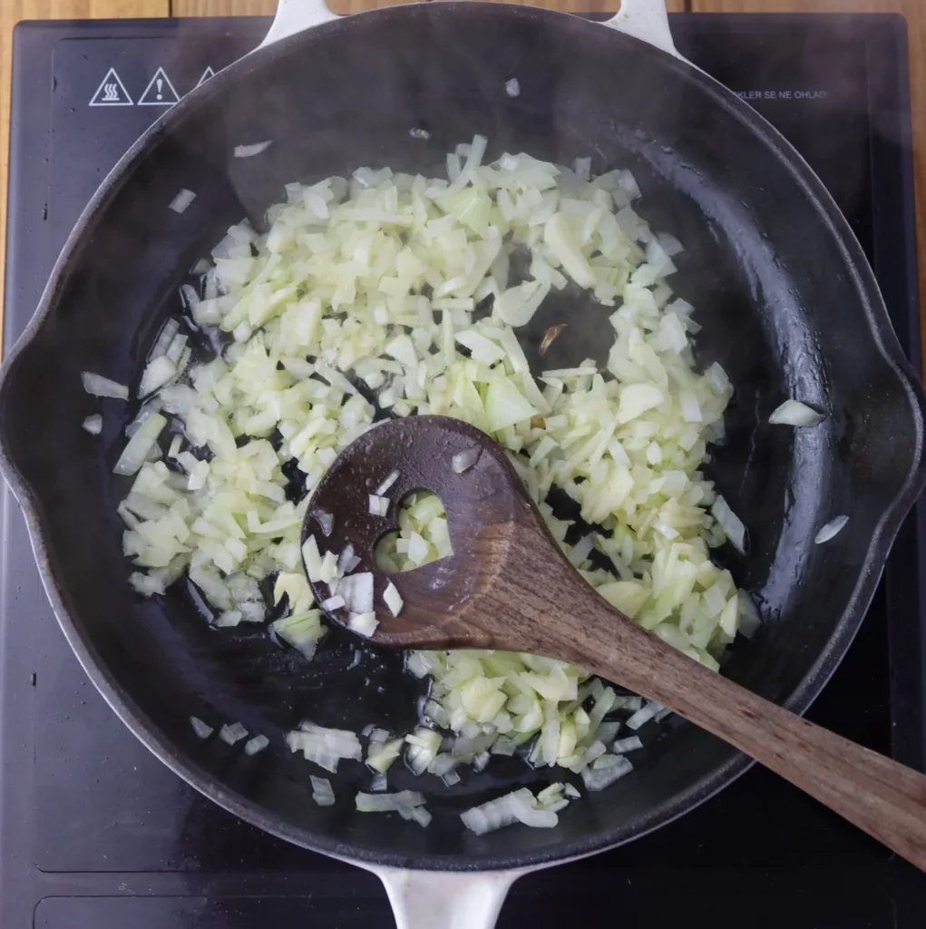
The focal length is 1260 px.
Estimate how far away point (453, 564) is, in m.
0.33
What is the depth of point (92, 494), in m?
0.35
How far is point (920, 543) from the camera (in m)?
0.34
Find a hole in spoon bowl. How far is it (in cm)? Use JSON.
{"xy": [415, 535], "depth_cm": 34.6}
